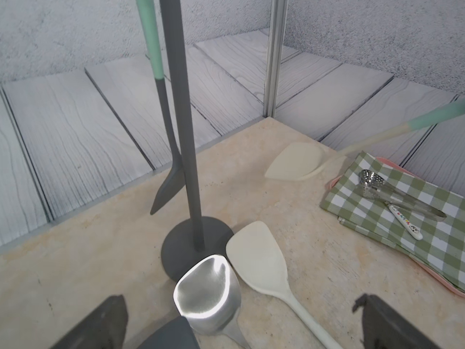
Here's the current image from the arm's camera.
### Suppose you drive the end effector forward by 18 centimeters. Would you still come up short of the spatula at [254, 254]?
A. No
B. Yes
B.

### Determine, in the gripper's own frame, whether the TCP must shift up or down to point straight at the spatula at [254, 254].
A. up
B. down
B.

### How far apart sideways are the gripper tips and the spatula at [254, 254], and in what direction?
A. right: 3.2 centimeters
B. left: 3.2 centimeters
A.

